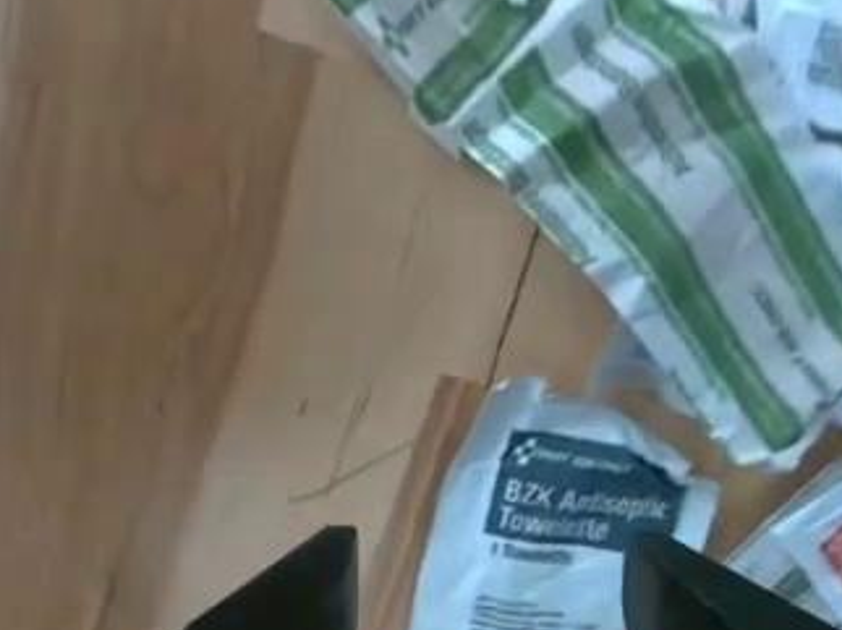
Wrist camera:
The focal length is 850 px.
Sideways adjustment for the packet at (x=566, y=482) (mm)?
Right by 15mm.
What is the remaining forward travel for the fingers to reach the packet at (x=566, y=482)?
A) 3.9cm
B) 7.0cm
A) 3.9cm
